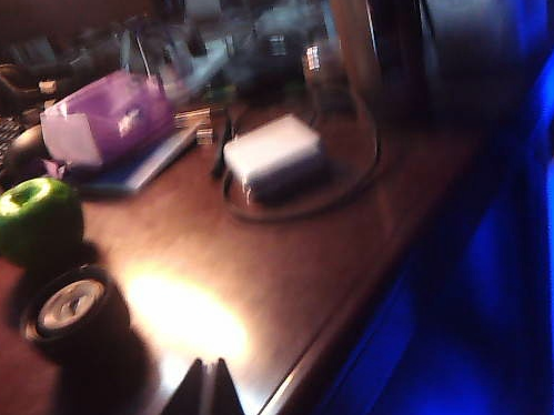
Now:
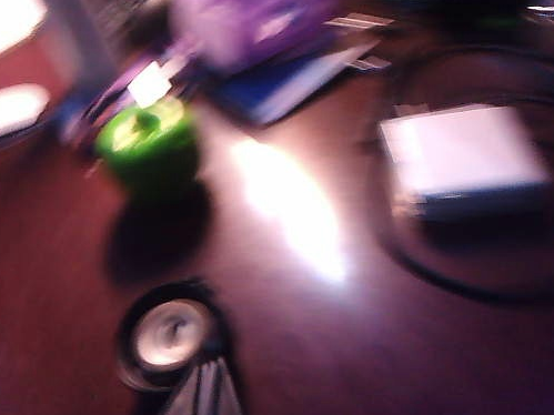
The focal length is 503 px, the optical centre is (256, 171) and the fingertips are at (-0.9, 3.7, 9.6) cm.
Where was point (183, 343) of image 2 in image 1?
[83, 306]
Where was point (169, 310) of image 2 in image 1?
[67, 291]
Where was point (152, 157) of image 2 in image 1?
[36, 211]
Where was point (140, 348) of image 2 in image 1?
[47, 324]
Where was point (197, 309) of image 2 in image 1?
[89, 283]
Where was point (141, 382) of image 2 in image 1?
[51, 337]
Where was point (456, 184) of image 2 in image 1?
[267, 164]
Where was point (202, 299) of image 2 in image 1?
[93, 275]
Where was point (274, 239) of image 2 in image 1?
[153, 248]
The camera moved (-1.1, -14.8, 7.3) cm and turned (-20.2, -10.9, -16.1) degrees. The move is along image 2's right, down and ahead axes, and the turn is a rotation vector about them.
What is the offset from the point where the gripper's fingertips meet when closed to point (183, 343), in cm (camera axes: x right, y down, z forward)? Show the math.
Match in image 1: (83, 306)
Lens distortion: small
Without the rotation = (83, 306) rotated by (20.2, 10.9, 16.1) degrees = (182, 88)
Disparity in y = 88 - 343 = -255 px
Pixels from centre = 88 - 171 = -83 px
Depth = (focal length * move down - pixels from centre * move ahead) / disparity = (503 * (-14.8) - (-83) * 7.3) / (-255) = (-7444.4 - (-605.9)) / (-255) = -6838.5 / (-255) = 26.8 cm
Right of the camera = (x - centre x) * depth / focal length = (183 - 256) * 26.8 / 503 = -3.9 cm
Down from the camera = (y - centre y) * depth / focal length = (343 - 171) * 26.8 / 503 = 9.2 cm
Offset = (right, down, depth) - fingertips = (-3.9, 9.2, 26.8) - (-0.9, 3.7, 9.6) = (-3.0, 5.5, 17.2) cm
Between the fingers? no
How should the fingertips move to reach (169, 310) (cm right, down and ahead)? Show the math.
Match in image 1: (67, 291)
Lens distortion: small
Without the rotation = (67, 291) rotated by (20.2, 10.9, 16.1) degrees = (171, 71)
Disparity in y = 71 - 310 = -239 px
Pixels from centre = 71 - 171 = -100 px
Depth = (focal length * move down - pixels from centre * move ahead) / disparity = (503 * (-14.8) - (-100) * 7.3) / (-239) = (-7444.4 - (-730)) / (-239) = -6714.4 / (-239) = 28.1 cm
Right of the camera = (x - centre x) * depth / focal length = (169 - 256) * 28.1 / 503 = -4.9 cm
Down from the camera = (y - centre y) * depth / focal length = (310 - 171) * 28.1 / 503 = 7.8 cm
Offset = (right, down, depth) - fingertips = (-4.9, 7.8, 28.1) - (-0.9, 3.7, 9.6) = (-4.0, 4.1, 18.5) cm
Between the fingers? no
